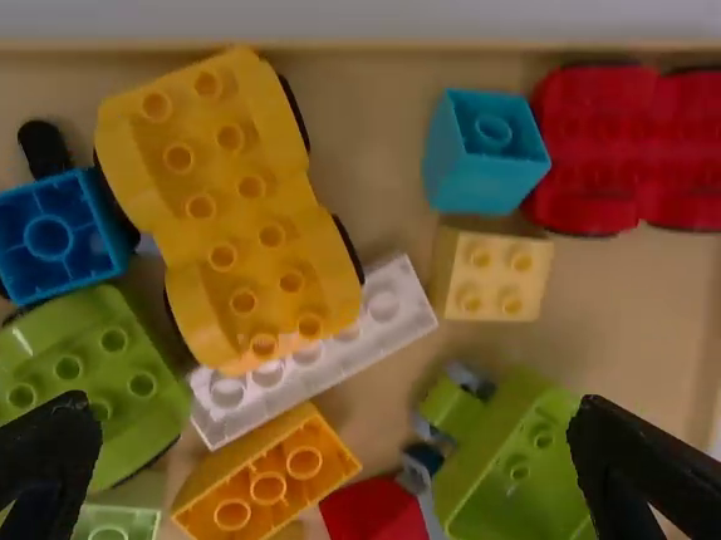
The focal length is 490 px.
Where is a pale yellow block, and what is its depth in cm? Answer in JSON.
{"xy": [493, 274], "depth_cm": 18.2}
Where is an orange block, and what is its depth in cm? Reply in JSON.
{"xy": [265, 475], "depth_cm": 17.8}
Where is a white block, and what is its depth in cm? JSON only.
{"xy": [401, 300], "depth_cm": 18.2}
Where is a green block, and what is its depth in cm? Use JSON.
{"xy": [520, 459], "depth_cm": 20.1}
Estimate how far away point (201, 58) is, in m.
0.162
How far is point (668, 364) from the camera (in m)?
0.234
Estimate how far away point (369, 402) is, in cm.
20.7
